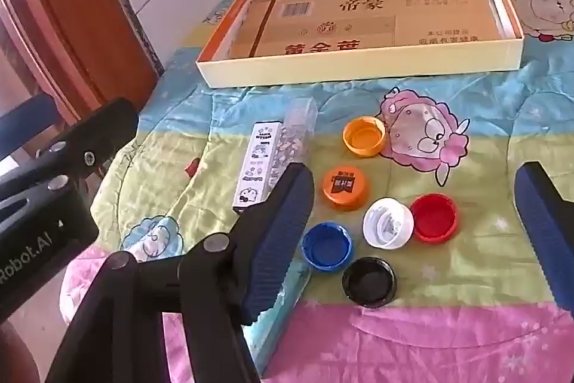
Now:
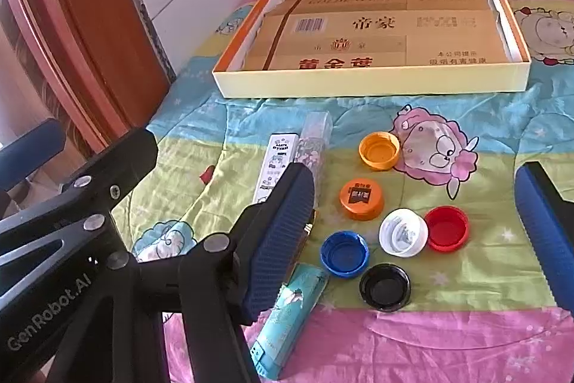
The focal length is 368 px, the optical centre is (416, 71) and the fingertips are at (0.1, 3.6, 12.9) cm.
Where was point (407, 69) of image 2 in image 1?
[395, 50]
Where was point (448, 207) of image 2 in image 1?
[436, 195]
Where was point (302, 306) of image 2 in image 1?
[284, 302]
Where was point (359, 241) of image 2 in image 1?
[342, 233]
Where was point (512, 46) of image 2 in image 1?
[505, 23]
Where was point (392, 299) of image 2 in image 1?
[376, 294]
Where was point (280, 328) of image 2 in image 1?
[262, 326]
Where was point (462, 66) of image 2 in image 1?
[452, 45]
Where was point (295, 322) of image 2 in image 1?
[276, 320]
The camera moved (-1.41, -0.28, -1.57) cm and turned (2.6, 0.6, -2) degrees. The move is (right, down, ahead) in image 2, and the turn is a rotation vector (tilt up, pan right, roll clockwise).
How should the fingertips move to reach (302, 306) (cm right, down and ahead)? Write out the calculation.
In image 1: (284, 302)
Lens distortion: too large to triangulate
Depth ≈ 17.9 cm
Right of the camera ≈ -6.8 cm
Down from the camera ≈ 13.9 cm
Offset = (right, down, depth) - fingertips = (-6.8, 13.9, 17.9) - (0.1, 3.6, 12.9) = (-6.9, 10.3, 5.0) cm
Is that point where the fingertips would close? no
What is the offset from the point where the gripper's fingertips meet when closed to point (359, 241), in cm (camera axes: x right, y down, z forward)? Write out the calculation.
In image 1: (342, 233)
Lens distortion: significant, but it mostly cancels in the depth
Corrected for the turn = (342, 233) rotated by (-2.6, -0.6, 2) degrees = (330, 251)
Parallax in x = 330 - 359 = -29 px
Pixels from centre = 330 - 416 = -86 px
Depth = (focal length × move right - pixels from centre × move ahead) / parallax = (368 × (-1.41) - (-86) × (-1.57)) / (-29) = (-518.88 - 135.02) / (-29) = -653.9 / (-29) = 22.5 cm
Right of the camera ≈ -3.8 cm
Down from the camera ≈ 11.3 cm
Offset = (right, down, depth) - fingertips = (-3.8, 11.3, 22.5) - (0.1, 3.6, 12.9) = (-3.9, 7.7, 9.6) cm
Is that point where the fingertips would close? no
